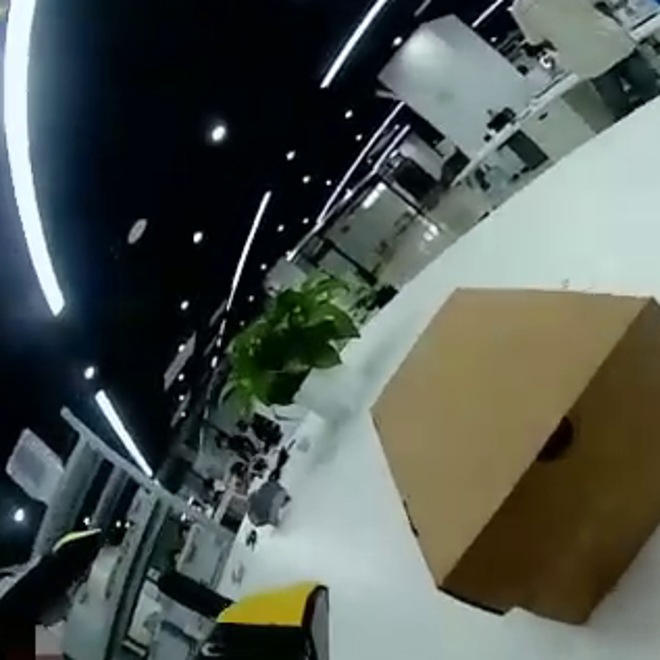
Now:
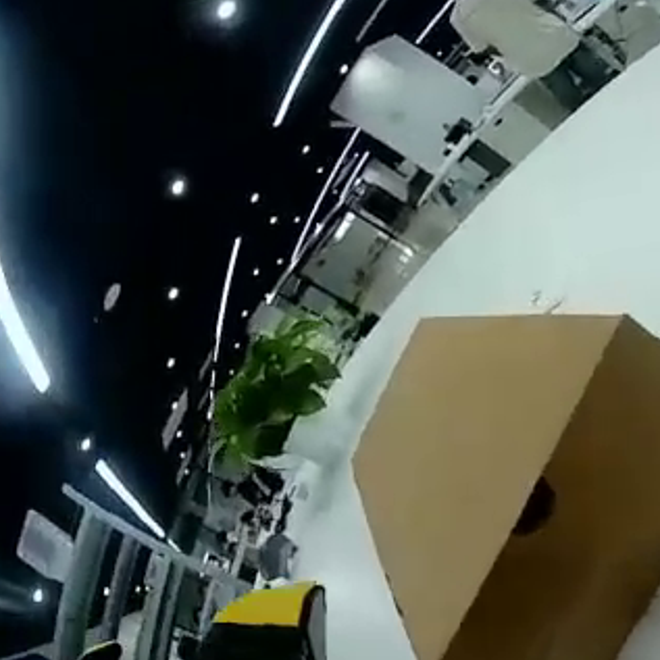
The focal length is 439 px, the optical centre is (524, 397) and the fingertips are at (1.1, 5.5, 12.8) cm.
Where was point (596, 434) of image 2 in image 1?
[609, 398]
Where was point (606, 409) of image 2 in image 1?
[622, 378]
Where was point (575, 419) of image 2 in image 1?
[594, 382]
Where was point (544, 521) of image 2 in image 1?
[562, 457]
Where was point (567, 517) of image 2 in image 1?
[575, 467]
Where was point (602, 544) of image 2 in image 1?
[599, 497]
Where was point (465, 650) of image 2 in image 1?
[472, 568]
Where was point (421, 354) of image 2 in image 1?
[453, 317]
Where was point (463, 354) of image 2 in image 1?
[494, 320]
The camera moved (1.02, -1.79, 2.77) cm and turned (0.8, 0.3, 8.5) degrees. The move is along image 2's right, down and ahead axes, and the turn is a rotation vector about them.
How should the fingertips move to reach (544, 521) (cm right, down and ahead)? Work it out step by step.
Match in image 1: (562, 457)
Lens distortion: small
Corrected for the turn = (562, 457) rotated by (-0.8, -0.3, -8.5) degrees = (569, 457)
Shift in y = 457 - 521 = -64 px
Pixels from centre = 457 - 397 = 60 px
Depth = (focal length * move down - pixels from centre * move ahead) / shift = (439 * (-1.79) - 60 * 2.77) / (-64) = (-785.81 - 166.2) / (-64) = -952.01 / (-64) = 14.9 cm
Right of the camera = (x - centre x) * depth / focal length = (544 - 524) * 14.9 / 439 = 0.7 cm
Down from the camera = (y - centre y) * depth / focal length = (521 - 397) * 14.9 / 439 = 4.2 cm
From the fingertips = (right, down, depth) - fingertips = (0.7, 4.2, 14.9) - (1.1, 5.5, 12.8) = (-0.4, -1.3, 2.1) cm
Between the fingers? no
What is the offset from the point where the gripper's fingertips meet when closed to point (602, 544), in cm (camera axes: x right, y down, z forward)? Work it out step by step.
Match in image 1: (599, 497)
Lens distortion: too large to triangulate
Depth by eye ~ 16.3 cm
Right of the camera ~ 3.0 cm
Down from the camera ~ 5.7 cm
From the fingertips = (right, down, depth) - fingertips = (3.0, 5.7, 16.3) - (1.1, 5.5, 12.8) = (1.9, 0.2, 3.5) cm
Between the fingers? no
